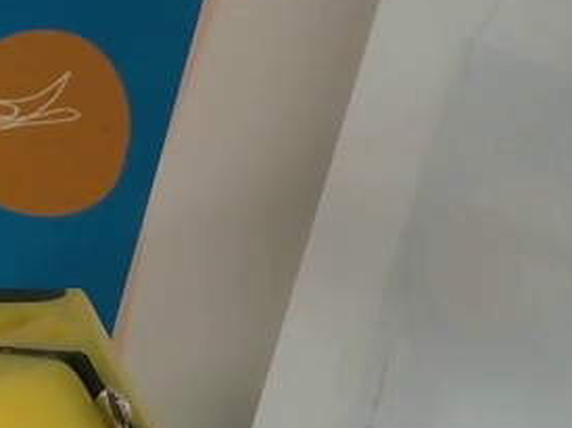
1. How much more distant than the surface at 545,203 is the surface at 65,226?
~307 millimetres
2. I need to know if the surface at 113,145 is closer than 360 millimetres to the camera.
Nope
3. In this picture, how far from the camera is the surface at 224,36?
~737 millimetres
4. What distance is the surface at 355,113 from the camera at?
~677 millimetres
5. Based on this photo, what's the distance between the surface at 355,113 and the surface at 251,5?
~151 millimetres
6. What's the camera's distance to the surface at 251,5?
~740 millimetres
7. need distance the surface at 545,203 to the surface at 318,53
~392 millimetres
